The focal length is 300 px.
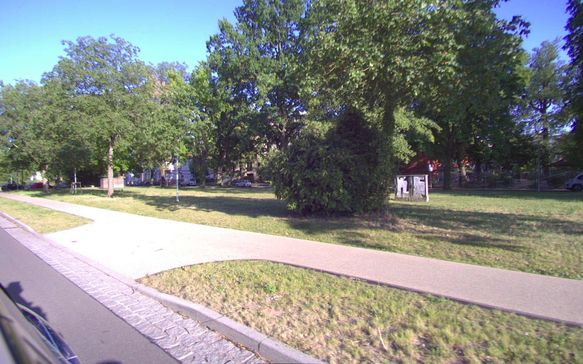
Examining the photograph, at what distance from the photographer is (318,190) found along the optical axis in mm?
8988

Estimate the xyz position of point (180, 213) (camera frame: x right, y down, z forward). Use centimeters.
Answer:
(-432, 130, 1235)

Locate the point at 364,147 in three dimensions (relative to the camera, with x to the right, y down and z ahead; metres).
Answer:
(2.51, -1.04, 9.79)

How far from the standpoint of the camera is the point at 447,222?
798 cm

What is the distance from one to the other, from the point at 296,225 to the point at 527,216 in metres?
7.29

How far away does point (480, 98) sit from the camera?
6977 millimetres

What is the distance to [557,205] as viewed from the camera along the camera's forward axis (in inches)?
469

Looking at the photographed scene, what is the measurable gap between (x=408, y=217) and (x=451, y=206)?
17.0 ft

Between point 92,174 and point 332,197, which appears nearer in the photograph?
point 332,197

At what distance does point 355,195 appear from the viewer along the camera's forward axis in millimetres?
9842

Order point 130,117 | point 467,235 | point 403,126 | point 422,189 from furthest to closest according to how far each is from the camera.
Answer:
point 130,117 → point 403,126 → point 422,189 → point 467,235

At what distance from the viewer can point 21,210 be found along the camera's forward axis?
16.4m

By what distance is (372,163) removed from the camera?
10167 millimetres

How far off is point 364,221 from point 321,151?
230cm

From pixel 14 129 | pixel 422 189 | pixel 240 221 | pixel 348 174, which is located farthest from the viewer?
pixel 14 129

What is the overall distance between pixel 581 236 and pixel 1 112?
138ft

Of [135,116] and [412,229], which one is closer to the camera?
[412,229]

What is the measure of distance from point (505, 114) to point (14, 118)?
46.5m

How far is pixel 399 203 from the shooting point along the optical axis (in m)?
13.7

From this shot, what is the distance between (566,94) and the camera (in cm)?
2088

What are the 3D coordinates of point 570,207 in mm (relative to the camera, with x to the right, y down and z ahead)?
(10602, 969, 11325)

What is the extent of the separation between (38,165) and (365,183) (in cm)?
4316
